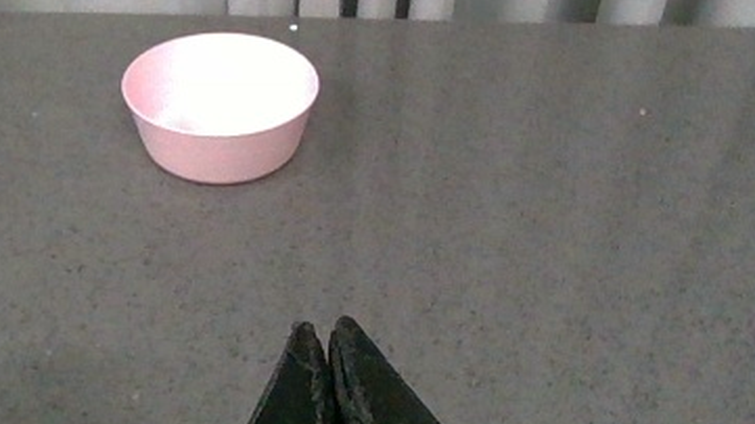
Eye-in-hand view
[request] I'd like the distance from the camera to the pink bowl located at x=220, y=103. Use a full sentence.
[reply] From where the picture was taken, the pink bowl located at x=220, y=103 is about 22.2 inches away.
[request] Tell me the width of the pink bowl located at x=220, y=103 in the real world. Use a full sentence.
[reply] Side to side, the width of the pink bowl located at x=220, y=103 is about 4.3 inches.
